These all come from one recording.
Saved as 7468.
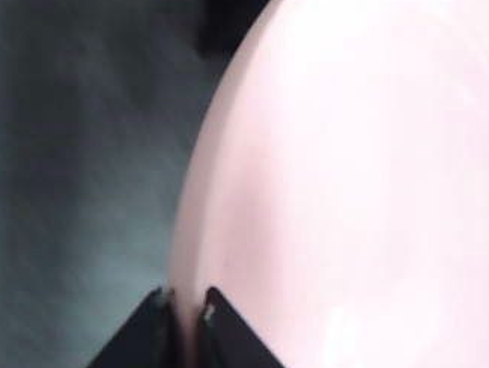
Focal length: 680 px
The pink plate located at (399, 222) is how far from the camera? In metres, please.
0.191 metres, roughly.
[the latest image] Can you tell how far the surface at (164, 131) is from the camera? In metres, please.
Estimated at 0.359 metres.
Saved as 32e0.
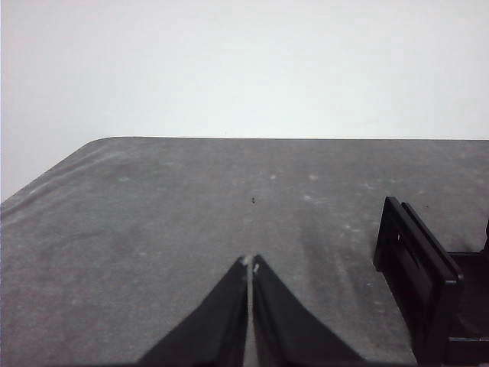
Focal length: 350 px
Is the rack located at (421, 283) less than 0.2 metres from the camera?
No
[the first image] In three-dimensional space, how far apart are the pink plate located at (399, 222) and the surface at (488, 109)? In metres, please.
They're about 0.052 metres apart.
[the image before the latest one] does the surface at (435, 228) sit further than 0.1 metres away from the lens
Yes
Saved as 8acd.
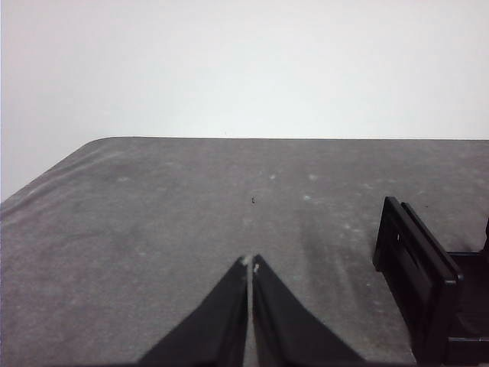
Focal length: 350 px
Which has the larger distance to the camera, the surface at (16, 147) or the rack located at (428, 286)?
The surface at (16, 147) is the more distant one.
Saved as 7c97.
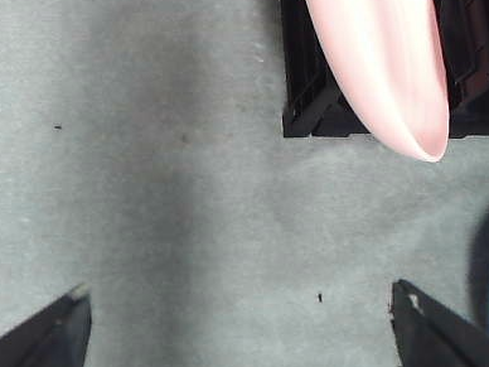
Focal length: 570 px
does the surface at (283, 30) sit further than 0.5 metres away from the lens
No
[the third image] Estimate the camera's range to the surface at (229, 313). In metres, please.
Approximately 0.084 metres.
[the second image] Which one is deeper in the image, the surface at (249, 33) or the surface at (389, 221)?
The surface at (249, 33), by depth.
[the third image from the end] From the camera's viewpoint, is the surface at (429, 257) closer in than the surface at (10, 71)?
Yes
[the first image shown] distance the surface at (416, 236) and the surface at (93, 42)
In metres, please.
Approximately 0.218 metres.
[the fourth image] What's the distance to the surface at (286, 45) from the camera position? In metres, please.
0.371 metres.
